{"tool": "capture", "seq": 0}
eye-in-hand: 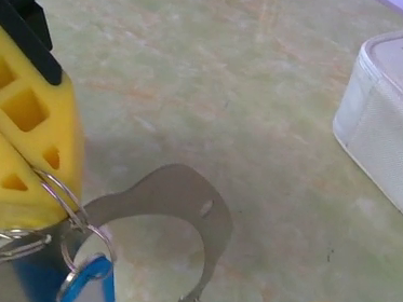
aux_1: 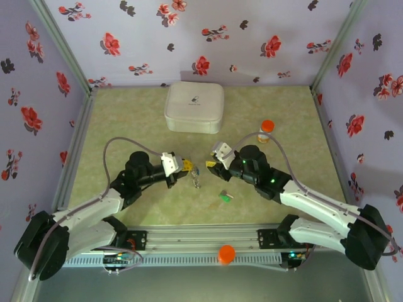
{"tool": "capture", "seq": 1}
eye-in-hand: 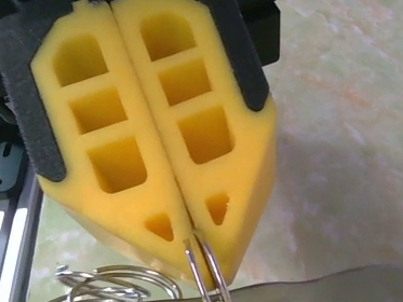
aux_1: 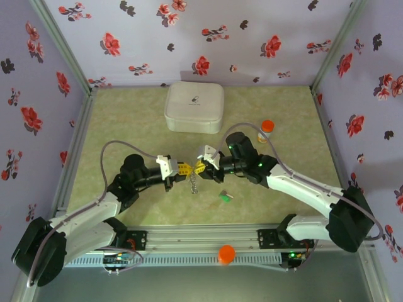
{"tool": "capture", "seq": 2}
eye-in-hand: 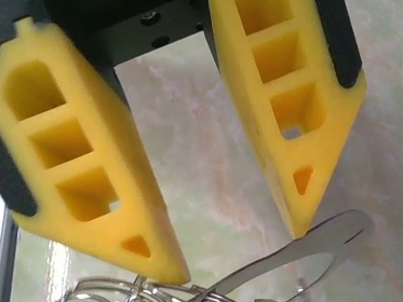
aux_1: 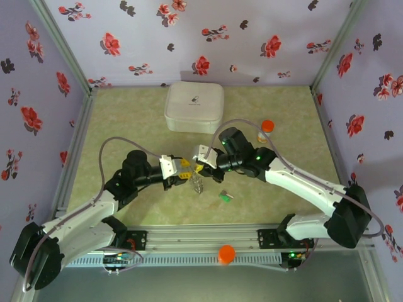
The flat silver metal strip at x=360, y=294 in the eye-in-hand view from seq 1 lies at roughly 11.4 inches from the camera.
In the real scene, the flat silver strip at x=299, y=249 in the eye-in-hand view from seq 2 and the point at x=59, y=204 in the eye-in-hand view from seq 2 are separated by 9.2 inches, point to point.
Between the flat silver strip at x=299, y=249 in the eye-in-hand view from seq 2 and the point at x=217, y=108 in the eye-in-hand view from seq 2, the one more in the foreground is the flat silver strip at x=299, y=249 in the eye-in-hand view from seq 2.
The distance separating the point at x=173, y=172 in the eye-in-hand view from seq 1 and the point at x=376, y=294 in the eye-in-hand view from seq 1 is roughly 10.2 inches.
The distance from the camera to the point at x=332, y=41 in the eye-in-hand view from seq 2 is 3.5 inches.
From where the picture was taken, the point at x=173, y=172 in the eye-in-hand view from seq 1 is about 3.4 inches away.
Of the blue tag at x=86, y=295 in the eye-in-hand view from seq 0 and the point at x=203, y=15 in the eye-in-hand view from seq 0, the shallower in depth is the blue tag at x=86, y=295 in the eye-in-hand view from seq 0.
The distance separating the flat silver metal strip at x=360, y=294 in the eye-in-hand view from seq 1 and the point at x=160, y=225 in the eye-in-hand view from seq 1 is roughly 10.0 inches.
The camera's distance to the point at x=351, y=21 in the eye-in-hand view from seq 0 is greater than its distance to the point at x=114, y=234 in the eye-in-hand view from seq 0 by 10.1 inches.
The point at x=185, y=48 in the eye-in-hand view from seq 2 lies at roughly 15.3 inches from the camera.
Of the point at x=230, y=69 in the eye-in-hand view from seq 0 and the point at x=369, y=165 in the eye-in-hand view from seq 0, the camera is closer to the point at x=369, y=165 in the eye-in-hand view from seq 0.
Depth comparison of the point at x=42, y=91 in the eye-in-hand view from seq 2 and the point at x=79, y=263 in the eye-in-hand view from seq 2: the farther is the point at x=79, y=263 in the eye-in-hand view from seq 2.
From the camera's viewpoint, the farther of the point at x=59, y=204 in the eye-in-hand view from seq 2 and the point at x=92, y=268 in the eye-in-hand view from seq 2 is the point at x=92, y=268 in the eye-in-hand view from seq 2.
